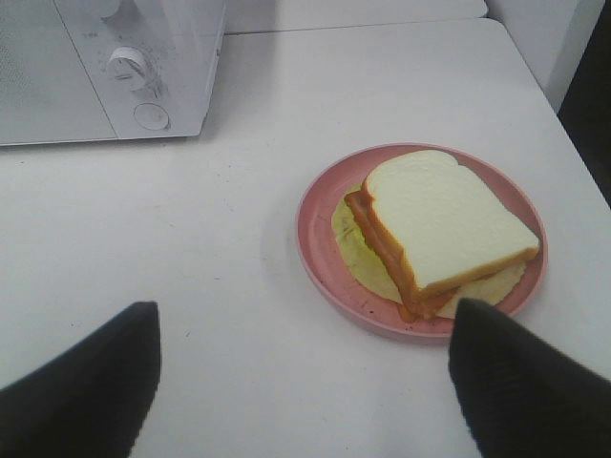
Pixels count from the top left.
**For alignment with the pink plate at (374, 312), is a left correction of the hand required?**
Nope

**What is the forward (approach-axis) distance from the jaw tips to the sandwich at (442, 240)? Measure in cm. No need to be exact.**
23

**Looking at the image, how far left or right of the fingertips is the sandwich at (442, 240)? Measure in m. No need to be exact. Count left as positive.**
-0.11

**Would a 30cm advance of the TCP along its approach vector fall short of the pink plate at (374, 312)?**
Nope

